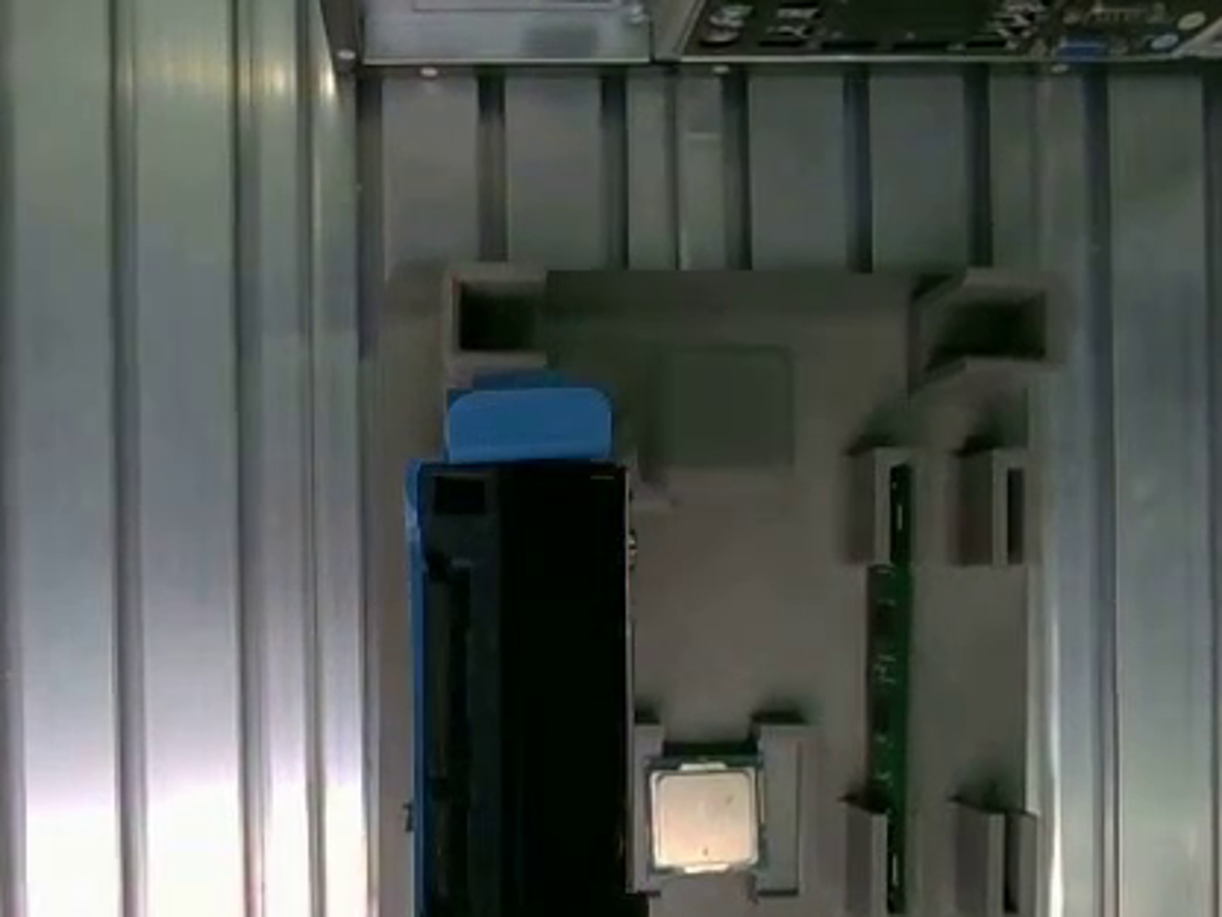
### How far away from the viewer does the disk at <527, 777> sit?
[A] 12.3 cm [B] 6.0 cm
A

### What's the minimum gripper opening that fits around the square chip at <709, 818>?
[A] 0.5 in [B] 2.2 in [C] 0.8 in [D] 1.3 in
D

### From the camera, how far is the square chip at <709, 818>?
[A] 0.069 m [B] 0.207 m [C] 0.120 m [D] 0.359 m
D

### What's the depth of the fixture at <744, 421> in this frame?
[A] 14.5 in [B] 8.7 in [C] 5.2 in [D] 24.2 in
A

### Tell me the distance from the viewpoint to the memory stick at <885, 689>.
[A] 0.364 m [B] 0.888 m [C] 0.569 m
A

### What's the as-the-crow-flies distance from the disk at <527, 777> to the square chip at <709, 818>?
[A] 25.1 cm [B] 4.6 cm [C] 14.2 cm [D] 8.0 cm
A

